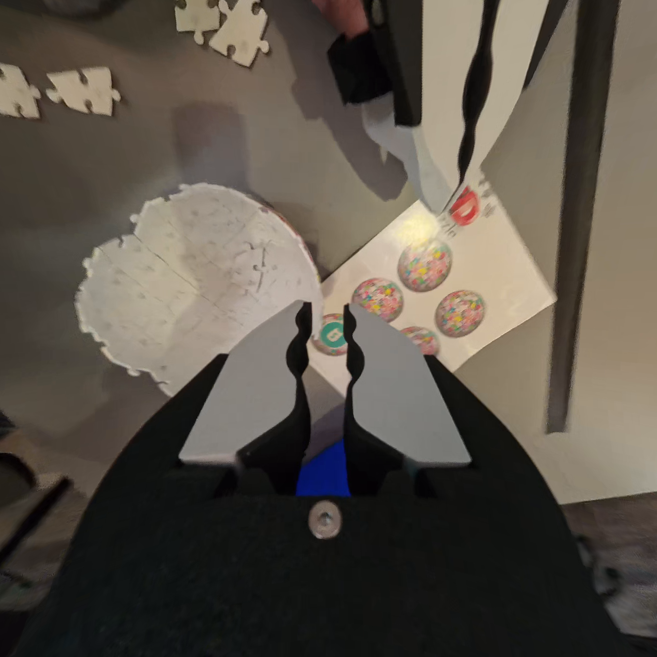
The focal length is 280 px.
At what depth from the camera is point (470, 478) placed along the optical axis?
0.059 meters

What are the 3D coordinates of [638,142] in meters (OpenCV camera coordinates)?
(0.219, -0.131, 0.194)

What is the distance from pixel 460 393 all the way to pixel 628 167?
256 millimetres

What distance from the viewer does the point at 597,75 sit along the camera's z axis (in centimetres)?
17.9

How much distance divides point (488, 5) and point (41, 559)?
2.866m

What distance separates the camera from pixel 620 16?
16.8 centimetres

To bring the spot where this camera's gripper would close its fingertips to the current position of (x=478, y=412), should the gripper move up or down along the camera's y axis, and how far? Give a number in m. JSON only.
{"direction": "down", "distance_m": 0.033}

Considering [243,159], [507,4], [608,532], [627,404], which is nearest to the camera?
[507,4]

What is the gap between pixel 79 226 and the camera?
8.74 inches

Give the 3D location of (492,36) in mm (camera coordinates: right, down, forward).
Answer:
(62, -111, 104)

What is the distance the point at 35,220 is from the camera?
0.722 feet

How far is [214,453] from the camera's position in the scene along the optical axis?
6.3 cm

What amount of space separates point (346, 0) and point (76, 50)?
18.9 cm

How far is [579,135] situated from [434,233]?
4.40 inches

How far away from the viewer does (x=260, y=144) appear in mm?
198

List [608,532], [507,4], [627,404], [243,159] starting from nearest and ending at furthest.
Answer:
[507,4]
[243,159]
[627,404]
[608,532]

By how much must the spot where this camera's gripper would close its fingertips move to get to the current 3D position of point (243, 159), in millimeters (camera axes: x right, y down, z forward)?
(-62, -113, 59)

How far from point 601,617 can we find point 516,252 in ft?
0.796

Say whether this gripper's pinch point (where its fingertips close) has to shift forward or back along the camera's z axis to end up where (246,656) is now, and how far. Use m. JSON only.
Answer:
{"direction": "back", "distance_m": 0.107}

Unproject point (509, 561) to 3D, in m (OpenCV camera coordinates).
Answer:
(0.029, 0.038, 0.045)

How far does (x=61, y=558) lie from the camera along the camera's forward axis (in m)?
1.684

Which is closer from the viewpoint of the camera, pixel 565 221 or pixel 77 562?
pixel 77 562

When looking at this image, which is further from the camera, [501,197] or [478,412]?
[501,197]

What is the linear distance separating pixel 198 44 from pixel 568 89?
0.241 meters

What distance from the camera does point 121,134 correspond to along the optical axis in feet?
0.642

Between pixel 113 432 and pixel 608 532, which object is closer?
pixel 113 432

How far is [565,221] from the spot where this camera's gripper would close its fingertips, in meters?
0.214
